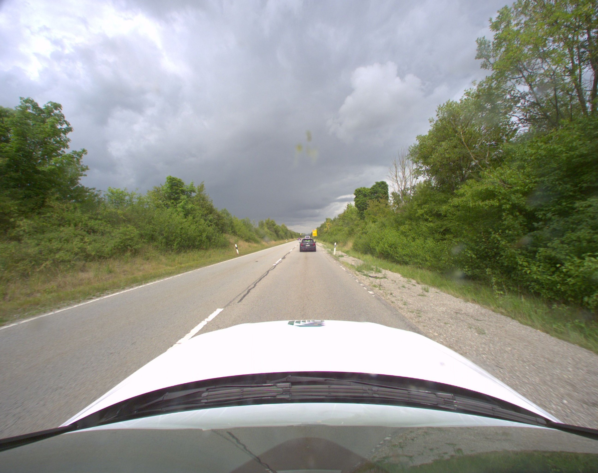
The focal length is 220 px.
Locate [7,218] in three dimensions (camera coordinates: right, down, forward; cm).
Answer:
(-1250, -71, 946)

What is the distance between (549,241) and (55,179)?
21.2m

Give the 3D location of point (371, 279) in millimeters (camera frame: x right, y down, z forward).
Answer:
(2447, 1555, 8015)

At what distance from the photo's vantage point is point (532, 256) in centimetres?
548

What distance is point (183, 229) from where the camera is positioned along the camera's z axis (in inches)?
717

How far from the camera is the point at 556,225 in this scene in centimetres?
489

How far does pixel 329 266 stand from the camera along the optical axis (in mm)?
11606

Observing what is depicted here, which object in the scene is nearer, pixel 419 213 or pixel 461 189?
pixel 461 189

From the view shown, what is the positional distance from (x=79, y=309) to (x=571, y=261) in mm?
9979

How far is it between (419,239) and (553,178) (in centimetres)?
603

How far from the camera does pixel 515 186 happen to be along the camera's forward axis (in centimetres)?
571

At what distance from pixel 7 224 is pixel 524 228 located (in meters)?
18.9

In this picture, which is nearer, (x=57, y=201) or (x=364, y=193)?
(x=57, y=201)

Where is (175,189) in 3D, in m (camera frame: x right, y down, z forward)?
(-12.12, -4.33, 21.28)

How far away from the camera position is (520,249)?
18.3 ft

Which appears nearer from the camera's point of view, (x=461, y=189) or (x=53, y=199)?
(x=461, y=189)

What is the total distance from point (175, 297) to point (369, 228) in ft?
59.3

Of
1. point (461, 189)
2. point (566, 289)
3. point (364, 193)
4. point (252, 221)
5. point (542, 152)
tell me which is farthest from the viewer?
point (252, 221)

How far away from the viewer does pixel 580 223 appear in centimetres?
473

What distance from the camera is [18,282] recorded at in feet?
23.9

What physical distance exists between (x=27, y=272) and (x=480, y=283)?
1512cm

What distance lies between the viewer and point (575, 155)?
4904 millimetres

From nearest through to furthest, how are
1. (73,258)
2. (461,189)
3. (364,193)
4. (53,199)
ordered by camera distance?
(461,189) → (73,258) → (53,199) → (364,193)
